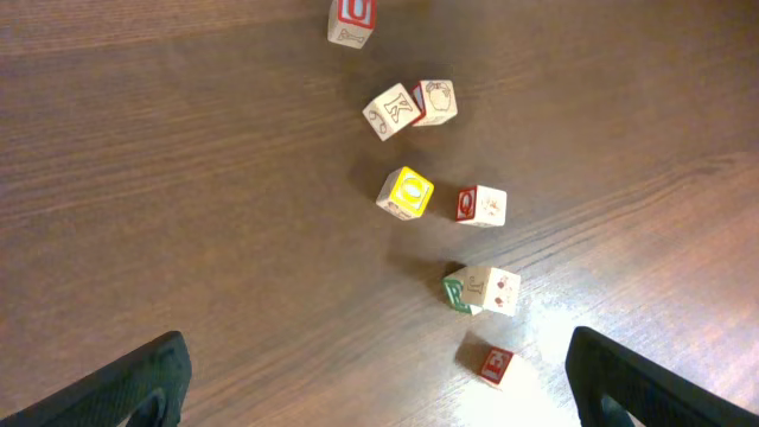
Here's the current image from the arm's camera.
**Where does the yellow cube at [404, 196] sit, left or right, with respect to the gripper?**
right

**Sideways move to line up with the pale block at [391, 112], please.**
right: 9 mm

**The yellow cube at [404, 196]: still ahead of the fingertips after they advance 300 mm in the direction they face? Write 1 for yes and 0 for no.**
0

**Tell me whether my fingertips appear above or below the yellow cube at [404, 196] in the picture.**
below

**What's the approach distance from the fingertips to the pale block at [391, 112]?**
about 237 mm

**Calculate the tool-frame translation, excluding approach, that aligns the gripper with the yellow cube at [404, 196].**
right: 19 mm, down: 47 mm

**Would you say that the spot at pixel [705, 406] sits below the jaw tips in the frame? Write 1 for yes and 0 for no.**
1

